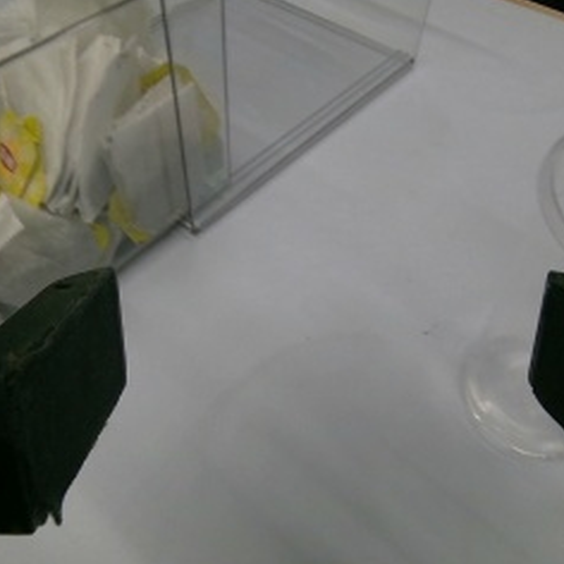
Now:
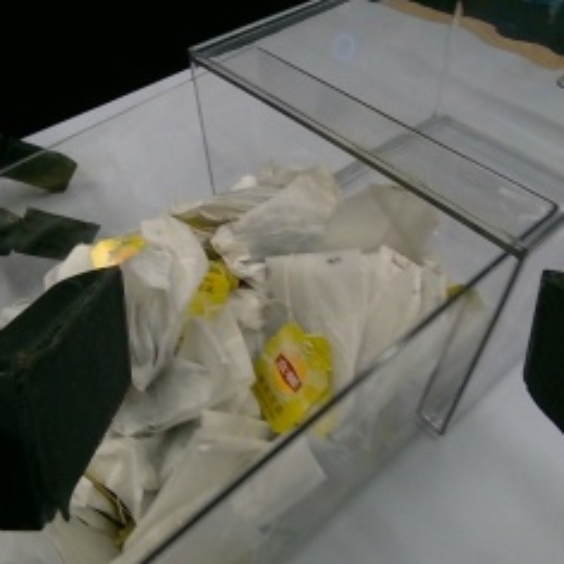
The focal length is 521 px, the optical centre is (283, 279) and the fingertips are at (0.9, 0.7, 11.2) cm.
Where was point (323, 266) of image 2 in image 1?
[28, 46]
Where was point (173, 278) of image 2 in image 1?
out of view
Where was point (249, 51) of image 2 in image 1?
out of view
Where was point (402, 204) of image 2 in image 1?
out of view
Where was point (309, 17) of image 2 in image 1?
out of view
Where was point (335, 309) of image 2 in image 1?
[44, 87]
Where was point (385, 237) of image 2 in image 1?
[94, 20]
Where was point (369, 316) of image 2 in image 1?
[76, 89]
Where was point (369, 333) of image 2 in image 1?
[78, 105]
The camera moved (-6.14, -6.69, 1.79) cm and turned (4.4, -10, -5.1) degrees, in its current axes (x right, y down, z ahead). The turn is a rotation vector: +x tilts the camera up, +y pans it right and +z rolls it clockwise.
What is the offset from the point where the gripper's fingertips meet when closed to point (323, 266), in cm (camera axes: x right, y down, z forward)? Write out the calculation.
Match in image 1: (28, 46)
Lens distortion: small
With the camera's turn undone = (28, 46) rotated by (-4.4, 10, 5.1) degrees = (156, 89)
Parallax in y = 89 − 266 = -177 px
Pixels from centre = 89 − 279 = -190 px
Depth = (focal length × move down − pixels from centre × move ahead) ÷ parallax = (521 × (-6.69) − (-190) × 1.79) ÷ (-177) = (-3485.49 − (-340.1)) ÷ (-177) = -3145.39 ÷ (-177) = 17.8 cm
Right of the camera = (x − centre x) × depth ÷ focal length = (323 − 283) × 17.8 ÷ 521 = 1.4 cm
Down from the camera = (y − centre y) × depth ÷ focal length = (266 − 279) × 17.8 ÷ 521 = -0.4 cm
Offset = (right, down, depth) − fingertips = (1.4, -0.4, 17.8) − (0.9, 0.7, 11.2) = (0.5, -1.1, 6.6) cm
Would closing now pinch that exact spot? no
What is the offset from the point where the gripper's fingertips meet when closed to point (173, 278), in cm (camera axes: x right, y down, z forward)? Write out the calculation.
Match in image 1: out of view, so can't triangulate
Depth ≈ 15.0 cm
Right of the camera = (x − centre x) × depth ÷ focal length = (173 − 283) × 15.0 ÷ 521 = -3.2 cm
Down from the camera = (y − centre y) × depth ÷ focal length = (278 − 279) × 15.0 ÷ 521 = 0.0 cm
Offset = (right, down, depth) − fingertips = (-3.2, 0.0, 15.0) − (0.9, 0.7, 11.2) = (-4.1, -0.7, 3.8) cm
Would closing now pinch that exact spot? no
